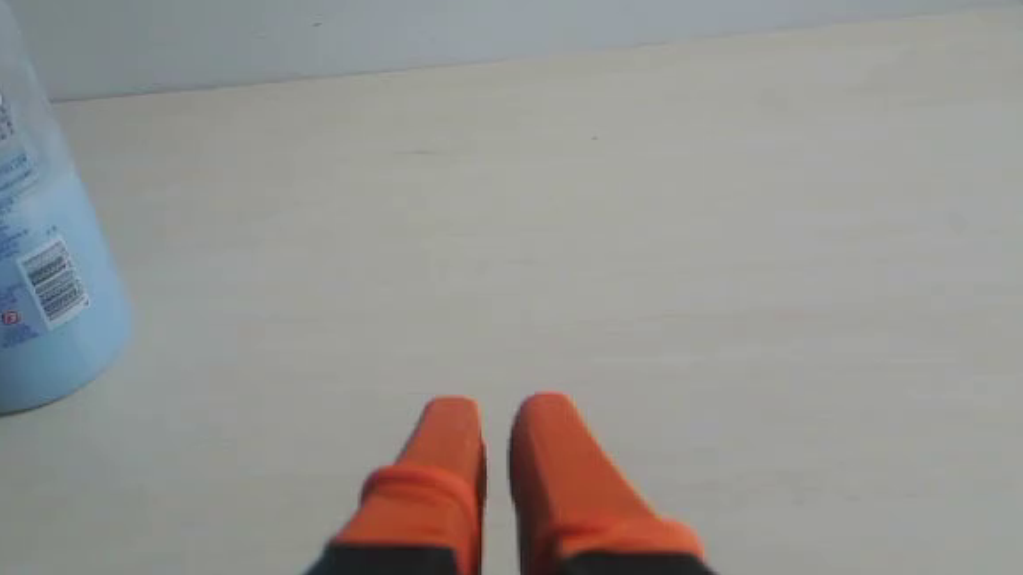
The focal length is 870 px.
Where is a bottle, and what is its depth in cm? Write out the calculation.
Position in the image: (6, 255)
Edges: (27, 55), (27, 409)
Size in pixels = 409 − 55 = 354 px
Actual size ≈ 15.8 cm
Distance = focal length × actual size ÷ size in pixels = 870 × 15.8 ÷ 354 = 38.8 cm
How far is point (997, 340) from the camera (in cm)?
37.8
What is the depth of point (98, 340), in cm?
40.6
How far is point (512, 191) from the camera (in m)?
0.519
